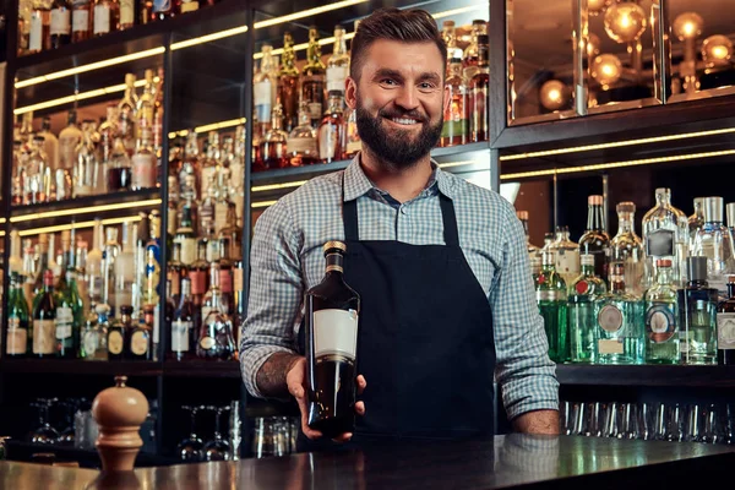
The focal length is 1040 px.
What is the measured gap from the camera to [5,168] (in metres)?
4.12

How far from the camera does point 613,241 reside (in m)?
2.72

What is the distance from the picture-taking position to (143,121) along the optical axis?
3.76m

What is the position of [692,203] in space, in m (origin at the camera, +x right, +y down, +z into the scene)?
(0.86, -0.11, 2.73)

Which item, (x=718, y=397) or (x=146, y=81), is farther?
(x=146, y=81)

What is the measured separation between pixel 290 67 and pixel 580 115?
1203mm

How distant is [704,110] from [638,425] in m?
0.75

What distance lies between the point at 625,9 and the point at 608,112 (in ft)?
0.89

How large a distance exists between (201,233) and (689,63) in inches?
71.8

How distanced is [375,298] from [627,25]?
1.05 m

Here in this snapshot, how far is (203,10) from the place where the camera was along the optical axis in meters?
3.44

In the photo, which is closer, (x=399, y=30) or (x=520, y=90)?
(x=399, y=30)

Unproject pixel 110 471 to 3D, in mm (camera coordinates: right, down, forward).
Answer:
(-281, 248, 1139)

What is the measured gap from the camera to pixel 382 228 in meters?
2.16

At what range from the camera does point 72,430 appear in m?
3.92

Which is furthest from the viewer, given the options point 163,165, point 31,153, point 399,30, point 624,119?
point 31,153

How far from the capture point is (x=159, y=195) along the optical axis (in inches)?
142

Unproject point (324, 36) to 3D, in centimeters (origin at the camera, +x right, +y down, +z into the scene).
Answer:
(-14, -70, 346)

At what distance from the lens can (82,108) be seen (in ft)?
14.2

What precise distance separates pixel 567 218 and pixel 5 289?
2.30 metres

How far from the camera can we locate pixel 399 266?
6.73ft

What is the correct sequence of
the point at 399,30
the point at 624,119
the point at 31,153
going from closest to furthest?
the point at 399,30
the point at 624,119
the point at 31,153

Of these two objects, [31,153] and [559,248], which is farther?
[31,153]
